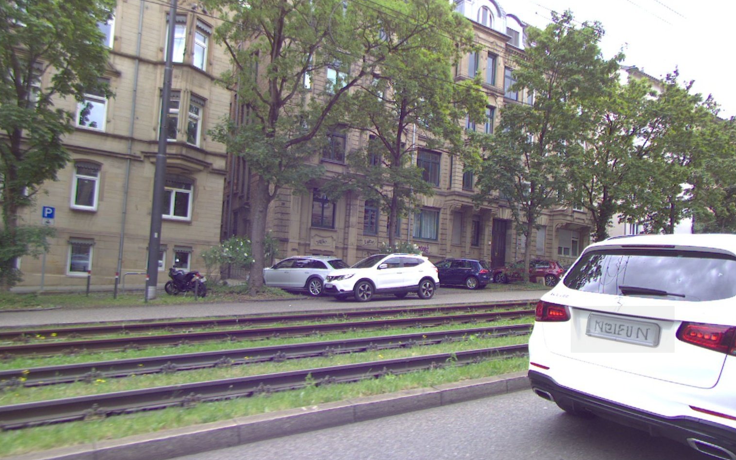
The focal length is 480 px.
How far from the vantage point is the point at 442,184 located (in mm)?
30170

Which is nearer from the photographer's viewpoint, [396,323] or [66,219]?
[396,323]

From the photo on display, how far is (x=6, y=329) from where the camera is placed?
7327 millimetres

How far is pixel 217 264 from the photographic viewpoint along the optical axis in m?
22.3

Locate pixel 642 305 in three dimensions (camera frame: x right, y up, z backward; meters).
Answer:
(1.46, -0.39, -2.59)

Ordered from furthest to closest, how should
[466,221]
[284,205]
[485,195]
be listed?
[466,221], [485,195], [284,205]

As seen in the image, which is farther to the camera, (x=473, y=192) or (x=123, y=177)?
(x=473, y=192)

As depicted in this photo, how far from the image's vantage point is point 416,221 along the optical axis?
2948 centimetres

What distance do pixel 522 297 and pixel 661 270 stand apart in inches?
29.9

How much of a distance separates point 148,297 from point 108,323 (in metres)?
7.46

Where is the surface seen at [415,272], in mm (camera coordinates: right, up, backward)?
(1672, -1462, -17082)

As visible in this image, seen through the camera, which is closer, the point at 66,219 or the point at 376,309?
the point at 376,309

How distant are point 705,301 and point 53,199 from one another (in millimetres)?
21913

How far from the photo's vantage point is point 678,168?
26857mm

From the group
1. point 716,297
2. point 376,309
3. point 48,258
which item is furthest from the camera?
point 48,258

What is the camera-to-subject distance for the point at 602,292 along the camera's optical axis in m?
2.77

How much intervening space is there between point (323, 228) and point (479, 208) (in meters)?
11.6

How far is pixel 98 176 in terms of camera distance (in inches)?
781

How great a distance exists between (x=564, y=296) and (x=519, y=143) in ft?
77.0

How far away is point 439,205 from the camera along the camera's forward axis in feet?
98.4

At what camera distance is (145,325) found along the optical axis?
8.27 metres

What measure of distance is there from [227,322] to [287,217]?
50.6 feet

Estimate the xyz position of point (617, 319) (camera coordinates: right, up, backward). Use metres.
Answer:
(1.33, -0.46, -2.57)
